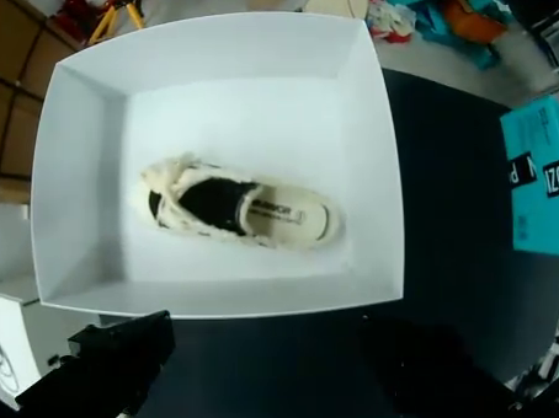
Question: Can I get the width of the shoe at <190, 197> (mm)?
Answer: Looks like 73mm.

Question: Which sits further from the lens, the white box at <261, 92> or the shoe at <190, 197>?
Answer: The white box is deeper.

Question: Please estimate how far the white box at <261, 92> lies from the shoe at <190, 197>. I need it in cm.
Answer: Best guess: 18.8cm.

